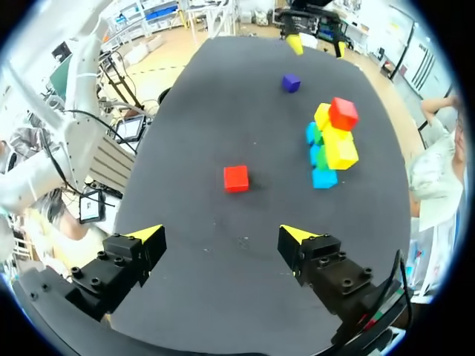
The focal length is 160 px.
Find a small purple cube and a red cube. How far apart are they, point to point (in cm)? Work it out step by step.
Small purple cube: pixel (291, 81), depth ≈ 28.3 cm
Red cube: pixel (236, 179), depth ≈ 20.7 cm
Difference across the image ≈ 24.6 cm
Depth difference = 28.3 - 20.7 = 7.6 cm
Distance = √(difference across the image² + depth difference²) = √(24.6² + 7.6²) = 25.7 cm
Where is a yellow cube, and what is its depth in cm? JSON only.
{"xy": [322, 118], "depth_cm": 18.2}
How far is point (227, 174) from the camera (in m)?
0.211
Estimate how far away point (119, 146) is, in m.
0.506
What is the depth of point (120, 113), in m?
1.311
